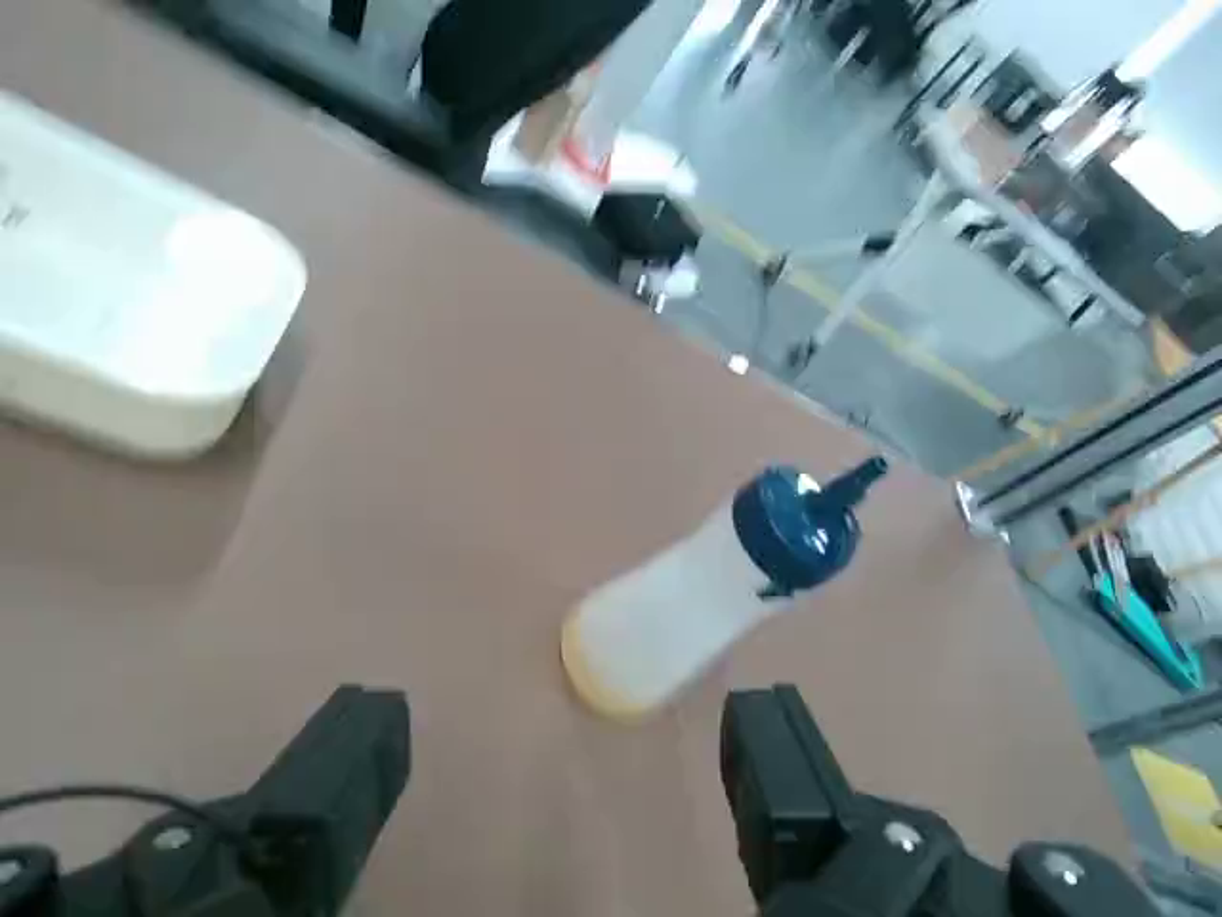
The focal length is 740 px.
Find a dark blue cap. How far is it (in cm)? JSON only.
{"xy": [795, 526], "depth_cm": 29.8}
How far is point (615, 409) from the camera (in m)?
0.542
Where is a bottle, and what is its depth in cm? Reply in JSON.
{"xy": [652, 629], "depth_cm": 35.7}
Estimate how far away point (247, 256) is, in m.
0.348
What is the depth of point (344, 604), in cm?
34.5
